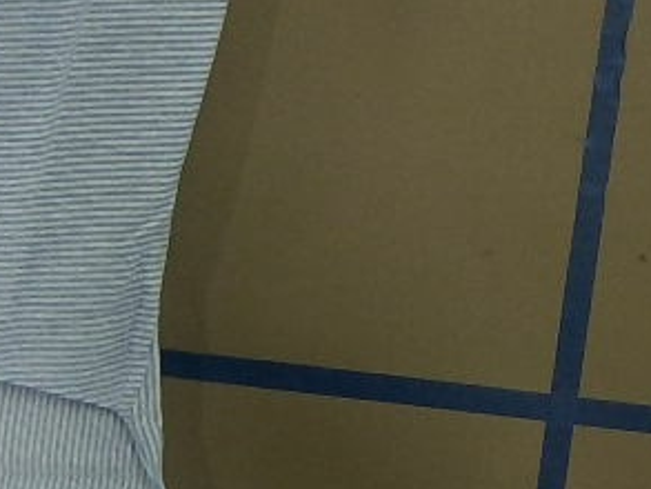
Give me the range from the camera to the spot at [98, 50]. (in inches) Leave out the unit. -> 14
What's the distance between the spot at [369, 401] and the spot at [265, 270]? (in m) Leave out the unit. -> 0.06
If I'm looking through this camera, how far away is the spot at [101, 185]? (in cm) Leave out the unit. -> 35
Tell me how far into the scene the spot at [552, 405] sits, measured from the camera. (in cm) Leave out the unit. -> 36
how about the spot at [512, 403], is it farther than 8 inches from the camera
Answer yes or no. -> yes
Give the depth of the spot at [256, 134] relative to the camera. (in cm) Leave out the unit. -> 35
